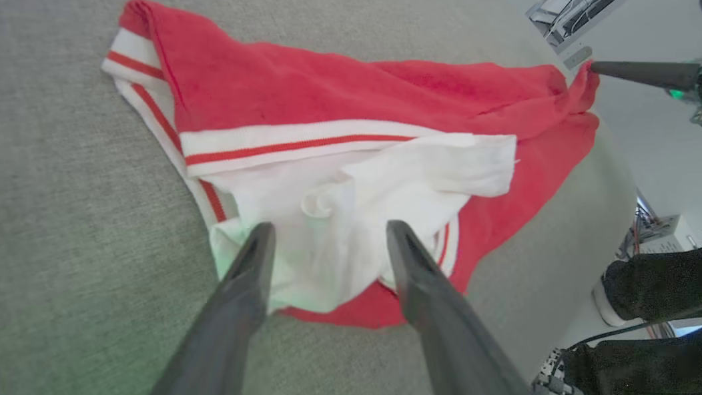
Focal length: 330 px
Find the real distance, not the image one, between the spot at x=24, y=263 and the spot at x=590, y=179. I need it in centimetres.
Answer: I get 44.6 centimetres.
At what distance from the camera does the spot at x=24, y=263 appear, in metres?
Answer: Estimated at 0.093 metres.
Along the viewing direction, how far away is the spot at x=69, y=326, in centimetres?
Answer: Roughly 9.5 centimetres from the viewpoint.
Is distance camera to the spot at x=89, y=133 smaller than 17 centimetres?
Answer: Yes
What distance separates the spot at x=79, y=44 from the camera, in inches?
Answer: I'd say 4.8 inches.
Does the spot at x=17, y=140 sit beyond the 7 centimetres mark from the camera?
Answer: Yes
